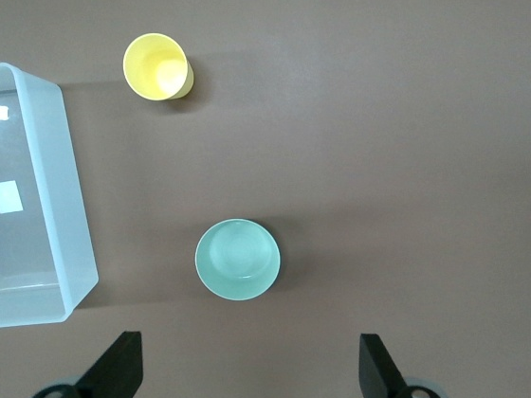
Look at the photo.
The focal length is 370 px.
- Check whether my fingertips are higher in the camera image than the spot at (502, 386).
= yes
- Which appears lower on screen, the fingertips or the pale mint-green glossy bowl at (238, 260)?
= the fingertips
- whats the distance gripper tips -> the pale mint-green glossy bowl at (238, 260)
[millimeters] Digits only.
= 405
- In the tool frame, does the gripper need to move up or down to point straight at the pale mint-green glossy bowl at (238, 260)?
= down
